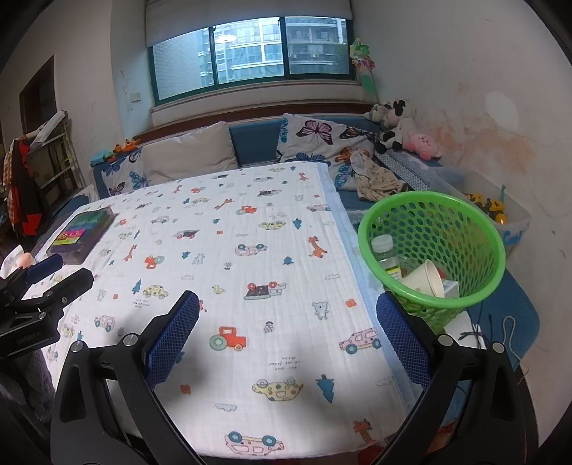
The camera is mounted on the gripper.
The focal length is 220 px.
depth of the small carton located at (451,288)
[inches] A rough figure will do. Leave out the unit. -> 13
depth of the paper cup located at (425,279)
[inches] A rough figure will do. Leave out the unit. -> 11
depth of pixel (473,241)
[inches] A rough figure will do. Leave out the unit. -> 13
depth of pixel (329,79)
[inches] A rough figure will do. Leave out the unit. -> 69
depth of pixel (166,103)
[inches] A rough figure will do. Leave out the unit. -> 66
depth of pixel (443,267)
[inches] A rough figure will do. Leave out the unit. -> 16
